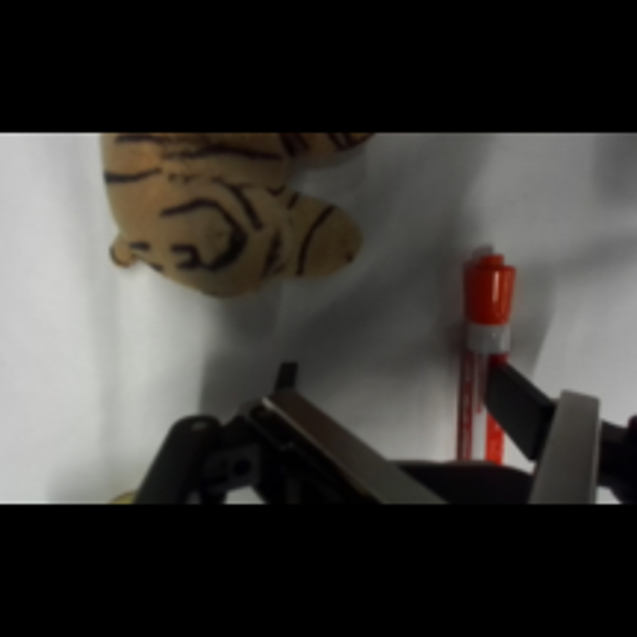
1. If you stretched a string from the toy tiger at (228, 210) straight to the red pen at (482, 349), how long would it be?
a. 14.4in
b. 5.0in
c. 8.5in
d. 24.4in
b.
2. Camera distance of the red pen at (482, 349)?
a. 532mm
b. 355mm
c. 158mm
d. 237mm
c.
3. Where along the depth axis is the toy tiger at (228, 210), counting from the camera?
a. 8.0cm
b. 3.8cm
a.
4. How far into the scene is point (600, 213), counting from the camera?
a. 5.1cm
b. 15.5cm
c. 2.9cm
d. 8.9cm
b.
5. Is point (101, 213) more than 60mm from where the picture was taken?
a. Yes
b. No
a.
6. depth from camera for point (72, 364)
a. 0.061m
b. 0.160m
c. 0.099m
b.
